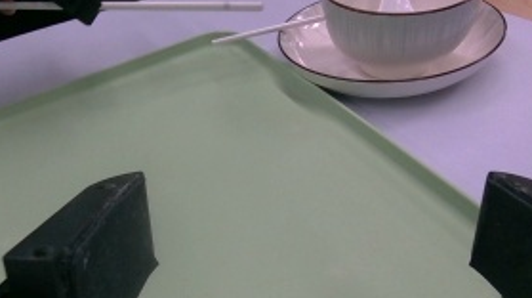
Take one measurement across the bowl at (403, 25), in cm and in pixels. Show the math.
Physical size ≈ 10.6 cm
Opposite edges: (327, 23), (473, 23)
Apparent size = 473 − 327 = 146 px
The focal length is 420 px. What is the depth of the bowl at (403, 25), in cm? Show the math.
Depth = focal length × physical size ÷ apparent size = 420 × 10.6 ÷ 146 = 30.5 cm
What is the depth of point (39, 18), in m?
0.567
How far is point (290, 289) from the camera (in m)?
0.209
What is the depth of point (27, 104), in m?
0.374
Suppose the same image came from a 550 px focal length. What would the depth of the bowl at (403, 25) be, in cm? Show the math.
Depth = focal length × physical size ÷ apparent size = 550 × 10.6 ÷ 146 = 39.9 cm
